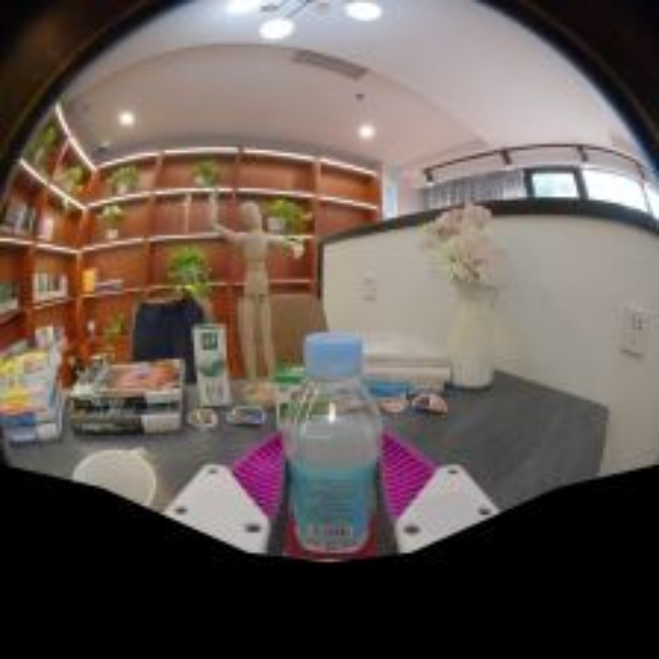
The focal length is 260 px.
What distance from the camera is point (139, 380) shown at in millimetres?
328

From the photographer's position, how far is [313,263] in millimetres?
2409

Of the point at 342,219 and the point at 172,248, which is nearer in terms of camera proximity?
the point at 172,248

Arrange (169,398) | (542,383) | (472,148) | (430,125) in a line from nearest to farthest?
(169,398)
(542,383)
(430,125)
(472,148)

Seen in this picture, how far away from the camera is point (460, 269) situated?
1.258 ft

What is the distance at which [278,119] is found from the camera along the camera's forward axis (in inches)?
64.10

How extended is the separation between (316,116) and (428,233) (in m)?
2.014

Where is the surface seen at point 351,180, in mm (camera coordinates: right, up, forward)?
(230, 1661, 2560)

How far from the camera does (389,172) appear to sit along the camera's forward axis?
8.453 feet

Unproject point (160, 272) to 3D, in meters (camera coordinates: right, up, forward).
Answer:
(-1.541, 0.504, 1.903)

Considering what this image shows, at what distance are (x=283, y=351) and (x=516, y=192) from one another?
2.429m

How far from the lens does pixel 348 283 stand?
112.6cm

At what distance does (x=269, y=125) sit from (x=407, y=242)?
6.409 feet

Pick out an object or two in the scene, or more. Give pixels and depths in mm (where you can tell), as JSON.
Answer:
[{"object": "grey table", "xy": [501, 428], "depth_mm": 295}, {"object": "clear plastic water bottle", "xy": [333, 457]}, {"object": "white partition wall", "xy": [560, 295]}, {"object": "wooden mannequin", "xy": [260, 280], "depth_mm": 375}, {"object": "white cup", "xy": [119, 472]}]

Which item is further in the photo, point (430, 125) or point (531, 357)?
point (430, 125)

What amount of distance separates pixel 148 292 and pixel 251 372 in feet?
6.846

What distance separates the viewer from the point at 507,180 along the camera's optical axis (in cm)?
168.5

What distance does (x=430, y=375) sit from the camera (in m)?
0.414
